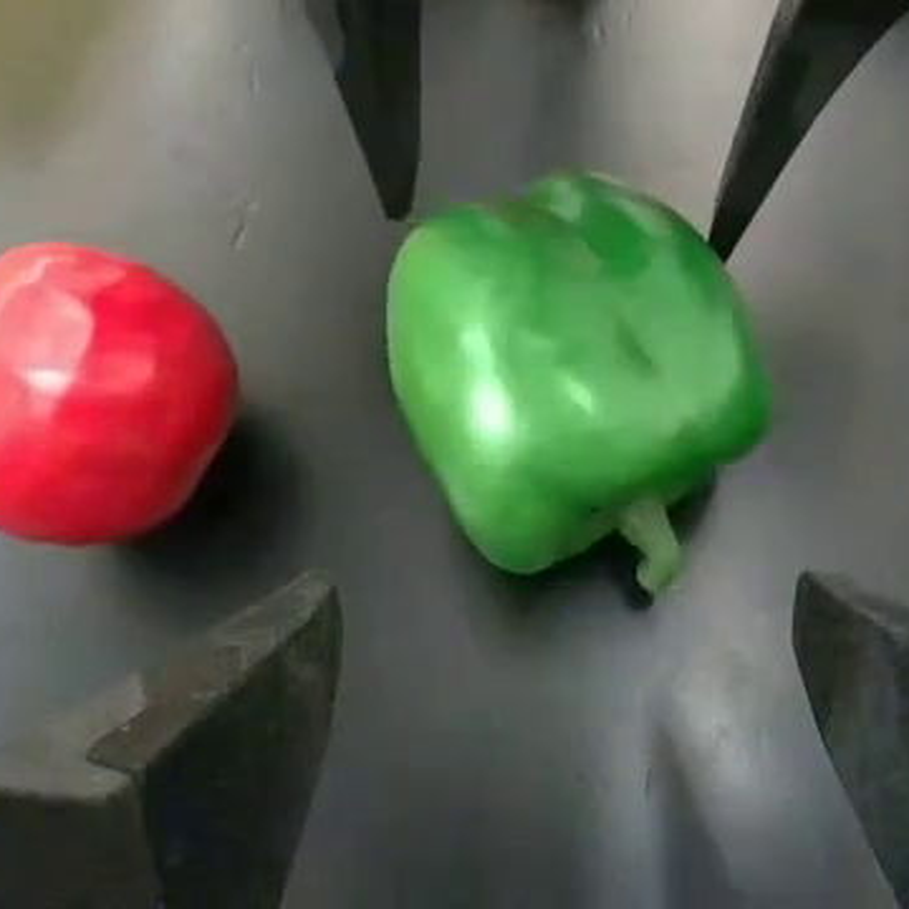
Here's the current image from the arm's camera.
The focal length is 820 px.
Mirror the photo across its vertical centre line. From the pepper at (582, 390), which way is the red fruit at (71, 420) now, right or left? Right.
Suppose the red fruit at (71, 420) stays put and the pepper at (582, 390) is blown toward it. Would the pepper at (582, 390) drift to the right in the photo? No.
